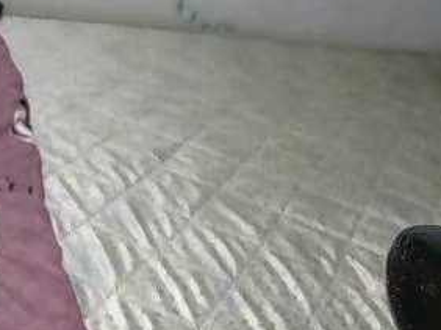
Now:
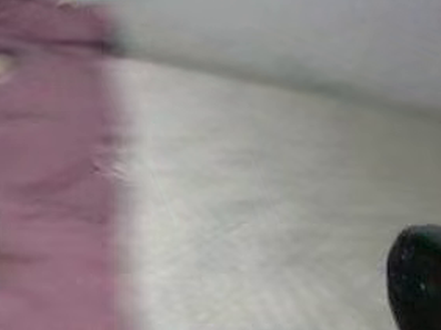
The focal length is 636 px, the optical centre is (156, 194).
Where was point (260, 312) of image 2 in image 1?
[187, 254]
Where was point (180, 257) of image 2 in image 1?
[100, 213]
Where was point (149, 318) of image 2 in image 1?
[80, 278]
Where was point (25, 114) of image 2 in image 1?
out of view
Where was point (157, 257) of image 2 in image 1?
[77, 216]
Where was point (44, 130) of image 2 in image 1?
out of view
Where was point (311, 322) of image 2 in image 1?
[237, 257]
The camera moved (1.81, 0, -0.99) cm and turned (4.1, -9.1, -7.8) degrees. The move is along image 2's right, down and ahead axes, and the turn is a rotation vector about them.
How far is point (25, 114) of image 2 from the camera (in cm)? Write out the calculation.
Same point in image 1: out of view, so can't triangulate
Depth: about 94.8 cm
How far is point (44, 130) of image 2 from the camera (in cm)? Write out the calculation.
Same point in image 1: out of view, so can't triangulate
Depth: about 91.9 cm
